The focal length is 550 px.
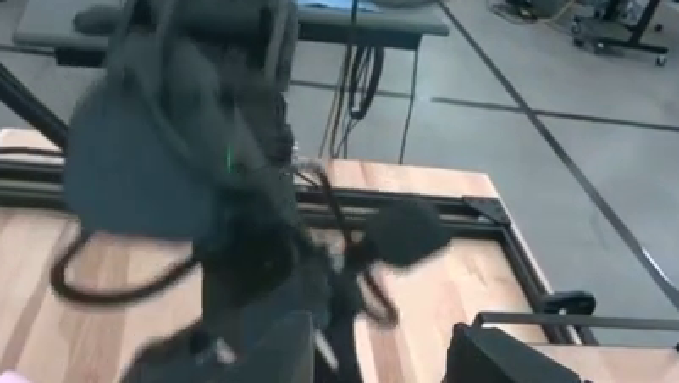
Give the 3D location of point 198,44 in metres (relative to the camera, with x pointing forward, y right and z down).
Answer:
(0.272, -0.069, -0.071)

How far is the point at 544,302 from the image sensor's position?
0.684 meters

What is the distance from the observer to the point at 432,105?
10.673 ft

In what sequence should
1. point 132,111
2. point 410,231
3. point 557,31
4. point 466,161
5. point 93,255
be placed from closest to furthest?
point 132,111 → point 410,231 → point 93,255 → point 466,161 → point 557,31

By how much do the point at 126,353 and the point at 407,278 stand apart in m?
0.351

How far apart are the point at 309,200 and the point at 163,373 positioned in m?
0.505

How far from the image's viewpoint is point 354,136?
277.1 cm

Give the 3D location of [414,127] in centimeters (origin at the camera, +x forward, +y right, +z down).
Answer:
(298.7, 39.6, -33.3)

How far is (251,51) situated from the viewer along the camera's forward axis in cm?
27.5

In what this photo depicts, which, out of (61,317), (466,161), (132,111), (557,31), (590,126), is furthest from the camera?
(557,31)

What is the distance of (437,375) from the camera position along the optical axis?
58.4 cm

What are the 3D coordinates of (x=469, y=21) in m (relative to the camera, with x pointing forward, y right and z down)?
(4.807, 1.102, -1.432)

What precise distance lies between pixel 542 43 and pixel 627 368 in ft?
15.251

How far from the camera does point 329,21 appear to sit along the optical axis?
3.462ft

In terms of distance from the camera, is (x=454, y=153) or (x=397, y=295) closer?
(x=397, y=295)

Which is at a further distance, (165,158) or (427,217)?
(427,217)

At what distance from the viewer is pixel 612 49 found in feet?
15.784

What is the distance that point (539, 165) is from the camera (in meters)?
2.897

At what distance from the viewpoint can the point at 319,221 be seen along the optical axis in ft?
2.457

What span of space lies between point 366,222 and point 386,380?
1.053ft

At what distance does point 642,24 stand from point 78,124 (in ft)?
18.155

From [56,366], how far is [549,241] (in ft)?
7.164
